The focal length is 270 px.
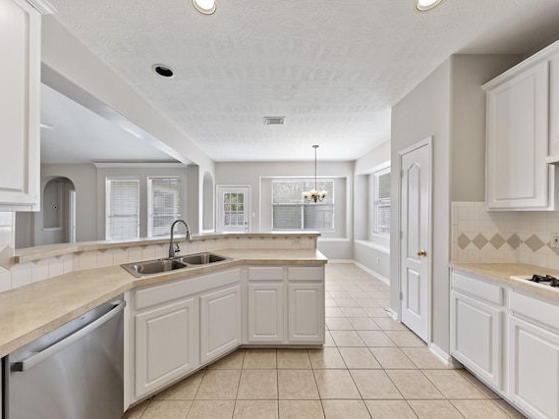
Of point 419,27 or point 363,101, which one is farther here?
point 363,101

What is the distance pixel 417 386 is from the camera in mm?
2110

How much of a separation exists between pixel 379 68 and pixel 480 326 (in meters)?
2.30

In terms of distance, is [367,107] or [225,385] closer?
[225,385]

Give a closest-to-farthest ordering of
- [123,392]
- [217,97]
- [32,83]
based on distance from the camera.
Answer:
[32,83]
[123,392]
[217,97]

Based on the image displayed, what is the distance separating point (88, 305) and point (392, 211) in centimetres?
320

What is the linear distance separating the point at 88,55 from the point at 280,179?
18.3 feet

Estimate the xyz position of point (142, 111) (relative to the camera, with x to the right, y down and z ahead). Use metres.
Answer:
(-1.58, -1.13, 3.04)

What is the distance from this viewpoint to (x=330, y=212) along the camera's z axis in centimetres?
746

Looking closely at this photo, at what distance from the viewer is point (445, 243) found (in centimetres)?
241

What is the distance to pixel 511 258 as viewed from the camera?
92.4 inches

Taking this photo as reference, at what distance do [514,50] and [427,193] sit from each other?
135 cm

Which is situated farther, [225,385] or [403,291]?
[403,291]

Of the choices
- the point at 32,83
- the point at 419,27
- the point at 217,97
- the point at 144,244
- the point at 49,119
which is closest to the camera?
the point at 32,83

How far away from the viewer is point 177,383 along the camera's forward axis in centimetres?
208

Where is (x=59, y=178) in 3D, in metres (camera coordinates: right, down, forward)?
(-5.75, -0.82, 6.82)

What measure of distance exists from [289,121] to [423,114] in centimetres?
184

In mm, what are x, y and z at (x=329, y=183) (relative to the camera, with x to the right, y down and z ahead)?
(1376, -738, 7474)

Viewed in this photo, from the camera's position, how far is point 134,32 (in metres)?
1.96

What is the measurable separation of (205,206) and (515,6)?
591 centimetres

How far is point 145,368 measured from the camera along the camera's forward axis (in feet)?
5.94

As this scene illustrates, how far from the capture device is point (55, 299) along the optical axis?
4.44 feet

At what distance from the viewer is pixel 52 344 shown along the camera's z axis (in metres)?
1.12
